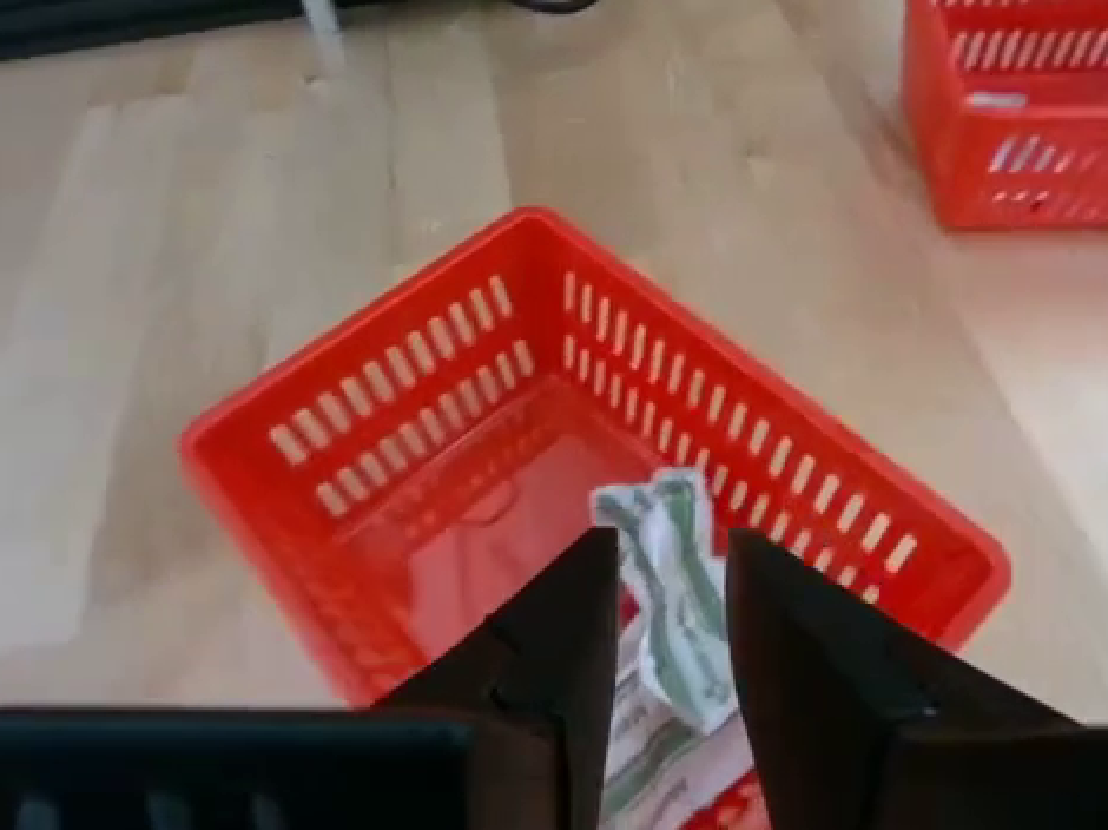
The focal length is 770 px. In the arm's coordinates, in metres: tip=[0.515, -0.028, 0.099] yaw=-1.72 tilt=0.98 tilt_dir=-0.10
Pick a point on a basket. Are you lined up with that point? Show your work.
Basket: at (409, 404)
Going straight down, the gripper lands at: (675, 718)
Offset right in the picture ≈ -0.070 m
Offset up in the picture ≈ 0.083 m
Picture right, in the arm's axes = (cos(yaw), sin(yaw)) = (cos(-1.72), sin(-1.72)) = (-0.149, -0.989)
Picture up, in the arm's axes = (-sin(yaw), cos(yaw)) = (0.989, -0.149)
Move = offset right × picture right + offset up × picture up = -0.070 × (-0.149, -0.989) + 0.083 × (0.989, -0.149) = (0.093, 0.057) m
New position = tip + move = (0.515, -0.028) + (0.093, 0.057) = (0.608, 0.029) m
Distance to move = √(0.093² + 0.057²) = 0.109 m
Lined up (within 0.02 m)? 0.109 ≥ 0.02, so no
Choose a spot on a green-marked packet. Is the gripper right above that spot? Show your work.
Green-marked packet: at (665, 588)
Going straight down, the gripper lands at: (675, 718)
Offset right in the picture ≈ -0.001 m
Offset up in the picture ≈ 0.030 m
Picture right, in the arm's axes = (cos(yaw), sin(yaw)) = (cos(-1.72), sin(-1.72)) = (-0.149, -0.989)
Picture up, in the arm's axes = (-sin(yaw), cos(yaw)) = (0.989, -0.149)
Move = offset right × picture right + offset up × picture up = -0.001 × (-0.149, -0.989) + 0.030 × (0.989, -0.149) = (0.030, -0.003) m
New position = tip + move = (0.515, -0.028) + (0.030, -0.003) = (0.545, -0.031) m
Distance to move = √(0.030² + (-0.003)²) = 0.030 m
Lined up (within 0.02 m)? 0.030 ≥ 0.02, so no
